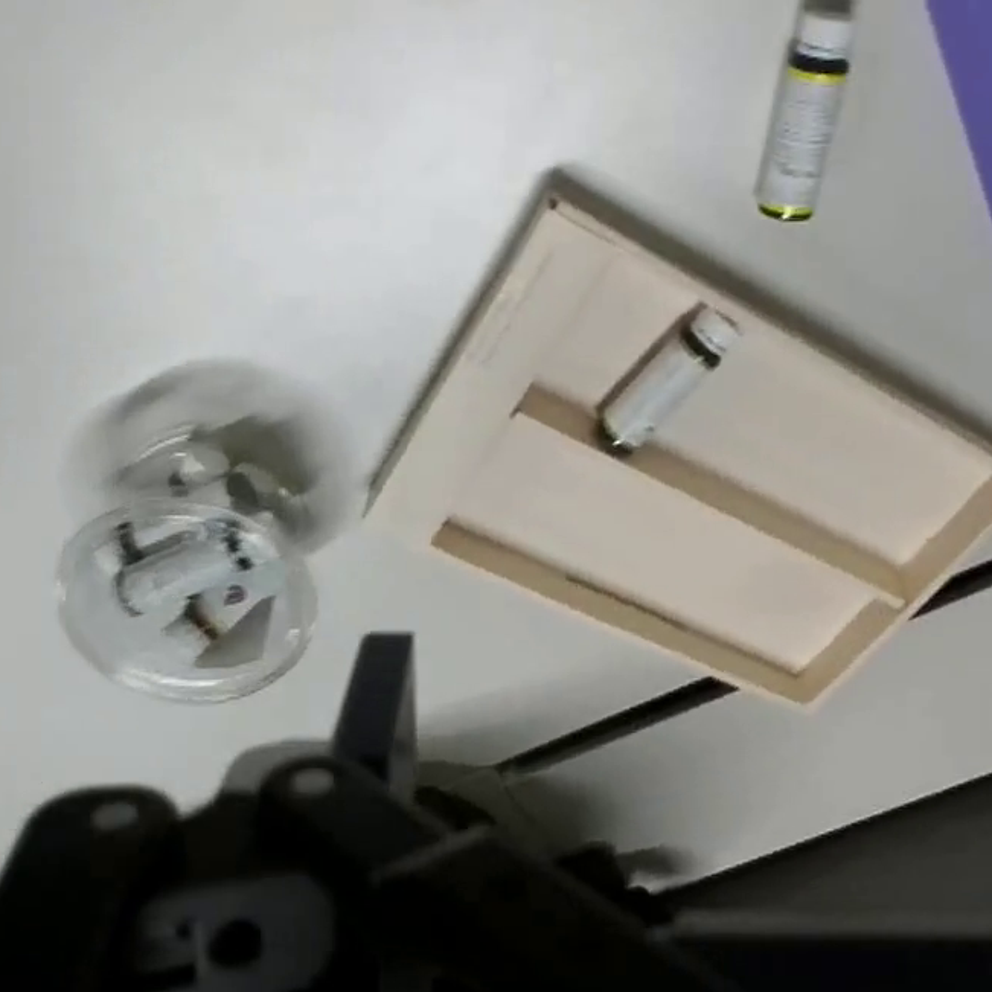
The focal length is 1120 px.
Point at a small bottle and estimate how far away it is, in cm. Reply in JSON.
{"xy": [683, 360], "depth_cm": 51.0}
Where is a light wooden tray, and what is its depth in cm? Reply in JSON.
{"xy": [758, 543], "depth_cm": 59.7}
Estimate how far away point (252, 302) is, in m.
0.508
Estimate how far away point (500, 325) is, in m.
0.492
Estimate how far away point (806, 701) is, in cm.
64.9
